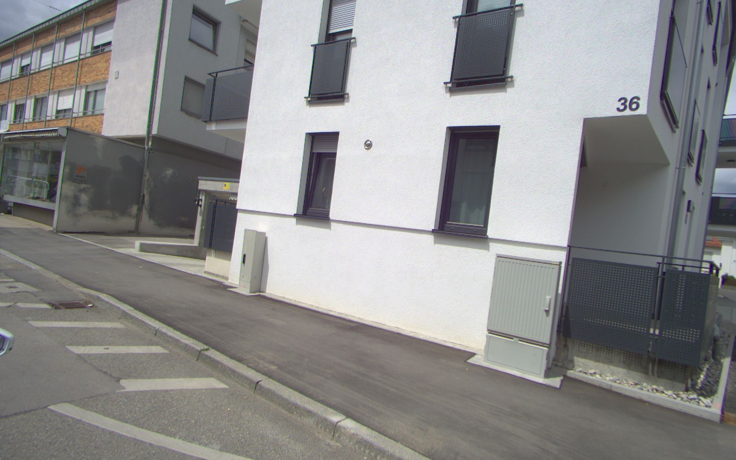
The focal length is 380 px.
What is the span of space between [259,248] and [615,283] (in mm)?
6054

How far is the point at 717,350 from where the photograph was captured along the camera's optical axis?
6.25 meters

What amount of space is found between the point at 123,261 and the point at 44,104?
19166mm

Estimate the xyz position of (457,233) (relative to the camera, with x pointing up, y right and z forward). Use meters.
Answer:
(0.10, 1.35, 5.84)

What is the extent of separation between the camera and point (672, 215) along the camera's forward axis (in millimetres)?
6976

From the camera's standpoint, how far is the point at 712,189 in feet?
41.6

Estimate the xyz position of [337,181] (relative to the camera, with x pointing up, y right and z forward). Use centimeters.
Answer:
(103, -58, 690)

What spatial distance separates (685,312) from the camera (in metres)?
4.28

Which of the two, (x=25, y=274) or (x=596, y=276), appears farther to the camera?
(x=25, y=274)

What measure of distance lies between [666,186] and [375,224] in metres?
4.96

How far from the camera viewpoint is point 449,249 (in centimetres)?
578

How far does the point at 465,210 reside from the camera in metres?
6.01

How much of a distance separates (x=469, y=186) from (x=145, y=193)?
1366 centimetres

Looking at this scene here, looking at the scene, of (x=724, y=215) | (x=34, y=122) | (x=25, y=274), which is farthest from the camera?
(x=34, y=122)

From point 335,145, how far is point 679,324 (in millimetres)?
5717

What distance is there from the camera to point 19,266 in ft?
25.7

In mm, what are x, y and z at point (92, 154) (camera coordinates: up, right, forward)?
(2878, -9669, 13204)

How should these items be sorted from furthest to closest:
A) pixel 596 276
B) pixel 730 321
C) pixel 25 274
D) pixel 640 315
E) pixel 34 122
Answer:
pixel 34 122 → pixel 730 321 → pixel 25 274 → pixel 596 276 → pixel 640 315

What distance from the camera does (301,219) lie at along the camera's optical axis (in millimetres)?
7326

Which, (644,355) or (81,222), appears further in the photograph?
(81,222)

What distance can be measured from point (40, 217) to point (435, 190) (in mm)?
15899

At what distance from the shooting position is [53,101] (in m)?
20.4

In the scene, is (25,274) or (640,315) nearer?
(640,315)
